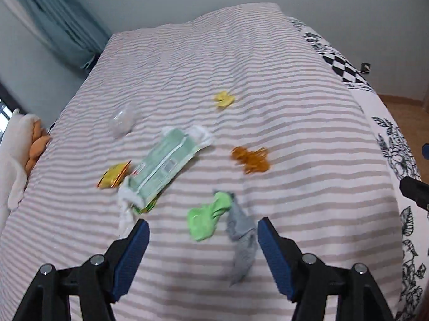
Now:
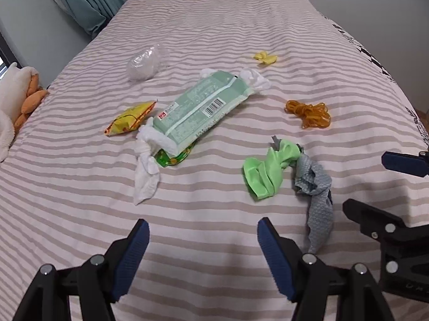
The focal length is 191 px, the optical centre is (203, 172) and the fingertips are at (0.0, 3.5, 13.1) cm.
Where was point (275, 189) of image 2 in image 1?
[209, 232]
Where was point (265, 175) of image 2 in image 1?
[202, 222]
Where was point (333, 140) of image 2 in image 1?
[270, 183]
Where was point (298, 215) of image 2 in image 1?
[228, 251]
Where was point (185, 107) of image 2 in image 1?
[150, 167]
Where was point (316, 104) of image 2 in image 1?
[258, 148]
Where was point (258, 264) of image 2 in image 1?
[197, 286]
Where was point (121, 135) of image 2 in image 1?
[109, 188]
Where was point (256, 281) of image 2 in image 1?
[197, 297]
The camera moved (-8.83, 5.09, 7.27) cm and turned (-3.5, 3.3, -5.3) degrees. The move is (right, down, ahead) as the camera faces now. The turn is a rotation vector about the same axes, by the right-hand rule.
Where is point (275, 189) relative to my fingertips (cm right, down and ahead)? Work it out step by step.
Same point in image 1: (209, 232)
Lens distortion: small
With the camera's turn undone = (209, 232) rotated by (3.5, -3.3, 5.3) degrees = (193, 219)
Shift in x = 193 - 275 = -82 px
Pixels from centre = 193 - 203 = -10 px
Depth = (focal length * move right - pixels from centre * move ahead) / shift = (191 * (-8.83) - (-10) * 7.27) / (-82) = (-1686.53 - (-72.7)) / (-82) = -1613.83 / (-82) = 19.7 cm
Right of the camera ≈ 7.9 cm
Down from the camera ≈ 1.8 cm
Offset = (right, down, depth) - fingertips = (7.9, 1.8, 19.7) - (0.0, 3.5, 13.1) = (7.9, -1.7, 6.6) cm
Between the fingers? no
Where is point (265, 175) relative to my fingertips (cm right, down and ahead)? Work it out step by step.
Same point in image 1: (202, 222)
Lens distortion: small
With the camera's turn undone = (202, 222) rotated by (3.5, -3.3, 5.3) degrees = (187, 209)
Shift in x = 187 - 265 = -78 px
Pixels from centre = 187 - 203 = -16 px
Depth = (focal length * move right - pixels from centre * move ahead) / shift = (191 * (-8.83) - (-16) * 7.27) / (-78) = (-1686.53 - (-116.32)) / (-78) = -1570.21 / (-78) = 20.1 cm
Right of the camera ≈ 6.7 cm
Down from the camera ≈ 0.3 cm
Offset = (right, down, depth) - fingertips = (6.7, 0.3, 20.1) - (0.0, 3.5, 13.1) = (6.7, -3.2, 7.0) cm
Between the fingers? no
